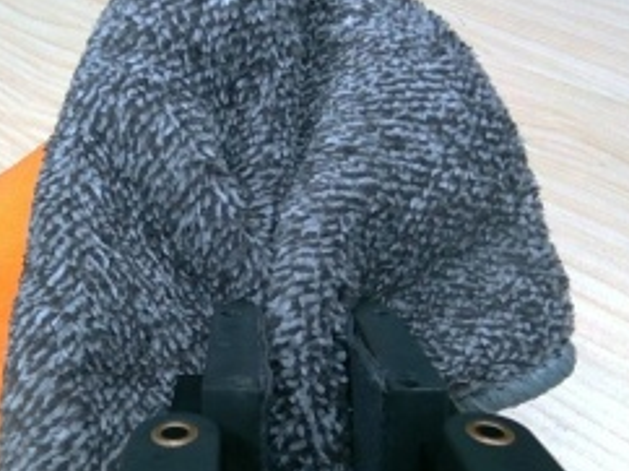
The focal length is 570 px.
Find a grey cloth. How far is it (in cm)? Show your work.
Pixel: (287, 191)
Edge pixels: (25, 268), (569, 336)
Span in pixels = √((569 - 25)² + (336 - 268)²) = 548 px
Actual span ≈ 9.5 cm
Distance from the camera = focal length · actual span / span in pixels = 570 · 9.5 / 548 = 9.9 cm
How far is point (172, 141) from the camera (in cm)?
9.4
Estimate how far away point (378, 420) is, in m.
0.073
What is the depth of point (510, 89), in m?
0.298
